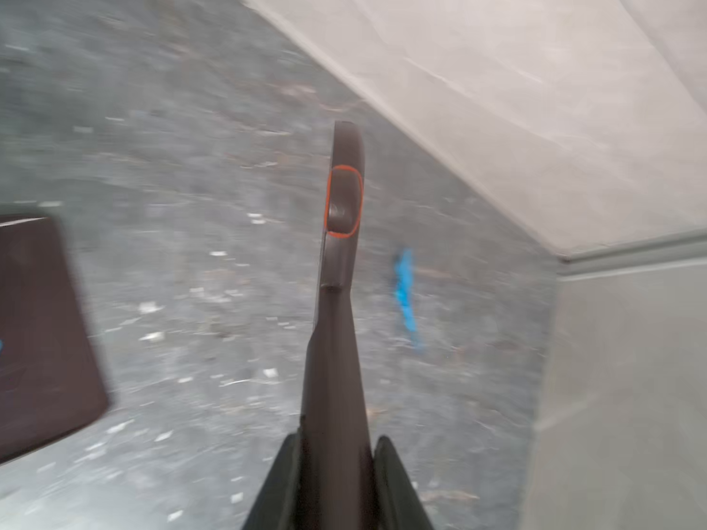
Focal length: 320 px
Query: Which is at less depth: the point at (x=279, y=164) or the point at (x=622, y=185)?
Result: point at (x=279, y=164)
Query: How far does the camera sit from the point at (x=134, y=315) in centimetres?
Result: 27.3
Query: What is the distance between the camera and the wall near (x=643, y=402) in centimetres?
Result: 43.6
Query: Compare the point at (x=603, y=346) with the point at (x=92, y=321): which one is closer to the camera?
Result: point at (x=92, y=321)
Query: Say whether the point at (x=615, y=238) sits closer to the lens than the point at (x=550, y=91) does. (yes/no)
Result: no
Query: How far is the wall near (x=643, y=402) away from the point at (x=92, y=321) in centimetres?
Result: 63.3
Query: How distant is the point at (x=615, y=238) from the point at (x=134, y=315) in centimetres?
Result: 64.8
